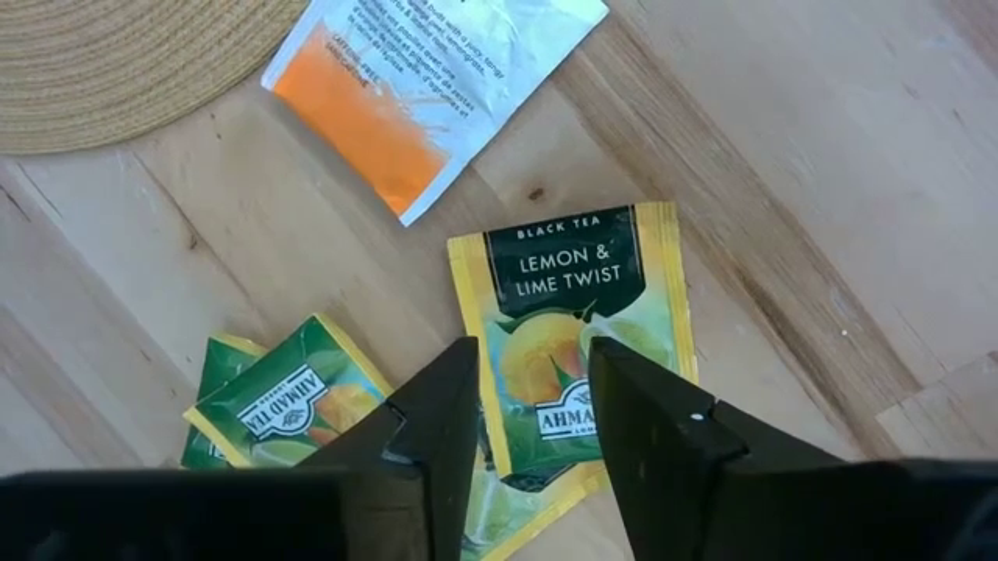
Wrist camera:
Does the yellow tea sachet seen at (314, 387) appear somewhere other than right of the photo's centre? Yes.
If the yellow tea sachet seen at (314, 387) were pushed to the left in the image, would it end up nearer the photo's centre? No.
